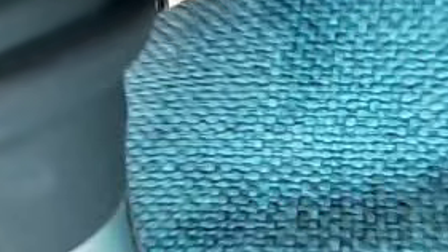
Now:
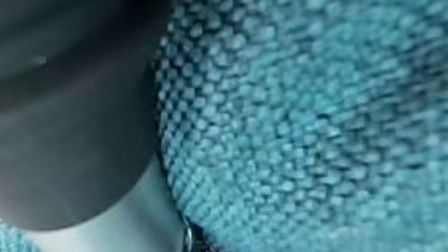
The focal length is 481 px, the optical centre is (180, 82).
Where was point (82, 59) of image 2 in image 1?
moved
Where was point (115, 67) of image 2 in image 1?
moved
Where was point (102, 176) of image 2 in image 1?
on the gripper
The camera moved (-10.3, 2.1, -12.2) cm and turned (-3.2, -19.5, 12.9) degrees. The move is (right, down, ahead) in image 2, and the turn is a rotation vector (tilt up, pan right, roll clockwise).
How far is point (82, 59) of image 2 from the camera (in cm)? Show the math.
Match in image 1: it moved, so can't triangulate
Depth by eye ≈ 6.7 cm
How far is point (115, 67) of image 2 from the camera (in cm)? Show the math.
Match in image 1: it moved, so can't triangulate
Depth by eye ≈ 6.9 cm
